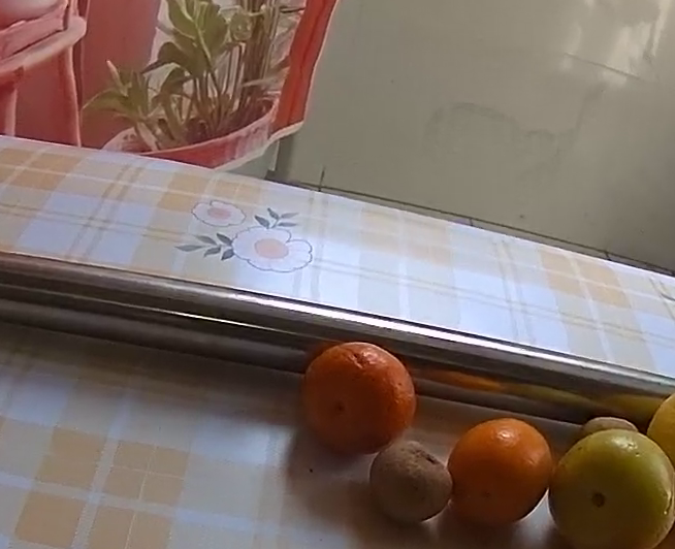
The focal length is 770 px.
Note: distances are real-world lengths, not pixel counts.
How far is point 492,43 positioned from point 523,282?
0.99 meters

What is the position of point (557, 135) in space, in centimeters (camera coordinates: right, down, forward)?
(40.1, -26.5, 137.8)

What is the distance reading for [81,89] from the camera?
0.78 meters

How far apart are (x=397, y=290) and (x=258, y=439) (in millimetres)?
123

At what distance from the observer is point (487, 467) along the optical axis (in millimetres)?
240

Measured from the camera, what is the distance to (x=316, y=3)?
1075mm

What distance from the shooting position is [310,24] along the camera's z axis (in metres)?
1.09

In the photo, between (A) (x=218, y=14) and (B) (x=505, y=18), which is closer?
(A) (x=218, y=14)

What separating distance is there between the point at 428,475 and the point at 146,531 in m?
0.09

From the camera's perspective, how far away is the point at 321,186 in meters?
1.42

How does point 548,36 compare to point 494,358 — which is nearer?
point 494,358

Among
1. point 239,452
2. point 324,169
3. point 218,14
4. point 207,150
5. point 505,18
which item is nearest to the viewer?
point 239,452

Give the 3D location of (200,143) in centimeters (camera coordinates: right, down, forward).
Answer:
(-17.6, -17.3, 99.2)

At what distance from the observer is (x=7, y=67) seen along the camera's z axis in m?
0.66

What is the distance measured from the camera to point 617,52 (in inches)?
50.85

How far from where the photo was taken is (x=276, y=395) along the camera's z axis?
28.4cm

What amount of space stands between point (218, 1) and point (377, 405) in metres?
0.77

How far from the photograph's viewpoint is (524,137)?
1378 mm

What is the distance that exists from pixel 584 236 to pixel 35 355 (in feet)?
4.44

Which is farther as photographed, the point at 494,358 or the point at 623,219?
the point at 623,219

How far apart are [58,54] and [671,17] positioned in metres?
1.04

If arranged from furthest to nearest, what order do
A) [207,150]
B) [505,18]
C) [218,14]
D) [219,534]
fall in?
[505,18] > [207,150] > [218,14] > [219,534]

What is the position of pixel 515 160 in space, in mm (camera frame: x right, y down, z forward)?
(325, -217, 1400)
